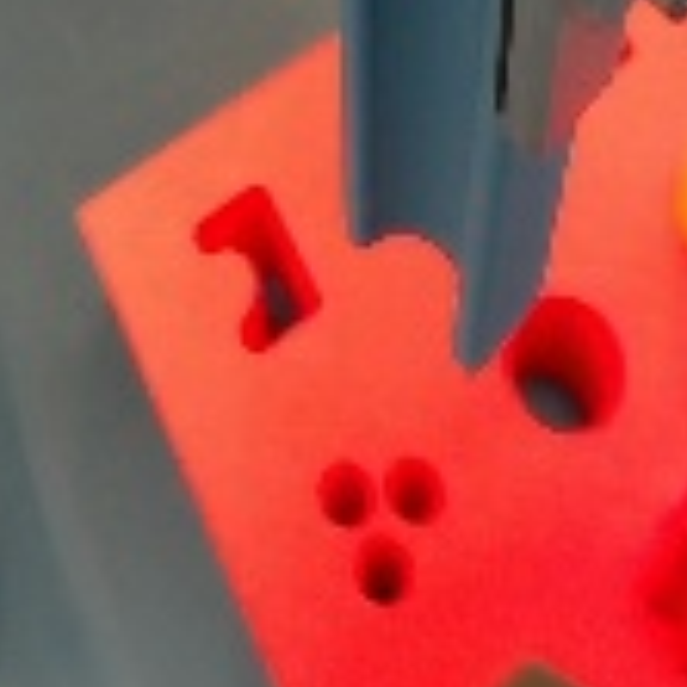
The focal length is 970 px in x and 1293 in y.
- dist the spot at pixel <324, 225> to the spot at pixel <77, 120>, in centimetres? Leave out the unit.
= 13.3
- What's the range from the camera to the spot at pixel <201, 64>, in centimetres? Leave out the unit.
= 40.5
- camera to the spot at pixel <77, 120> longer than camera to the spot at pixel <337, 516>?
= yep
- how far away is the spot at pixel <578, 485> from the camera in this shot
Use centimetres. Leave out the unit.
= 29.5
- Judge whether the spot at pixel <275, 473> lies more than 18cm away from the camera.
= yep
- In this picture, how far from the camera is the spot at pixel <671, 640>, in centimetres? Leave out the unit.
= 28.1
